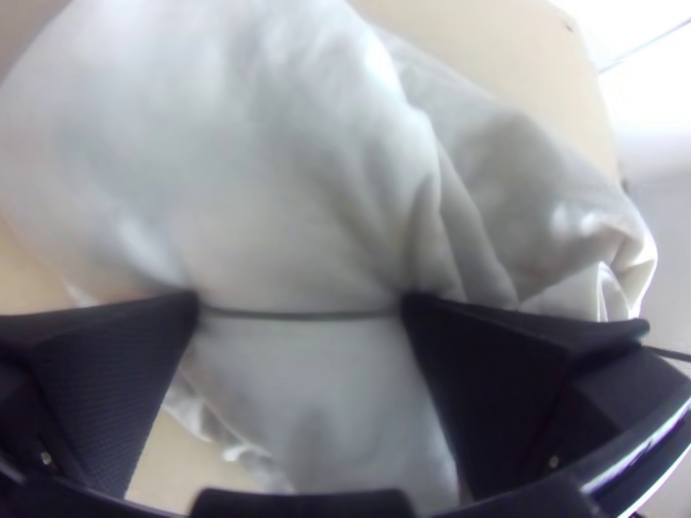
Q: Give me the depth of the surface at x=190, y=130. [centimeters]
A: It's about 8.7 centimeters away.
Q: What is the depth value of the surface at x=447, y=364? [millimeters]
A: 85 millimeters or so.
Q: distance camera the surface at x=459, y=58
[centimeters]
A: It's roughly 11.6 centimeters from the lens.
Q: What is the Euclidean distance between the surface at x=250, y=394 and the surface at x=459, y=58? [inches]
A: That's roughly 6.0 inches.
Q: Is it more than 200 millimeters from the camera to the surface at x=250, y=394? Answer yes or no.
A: No.
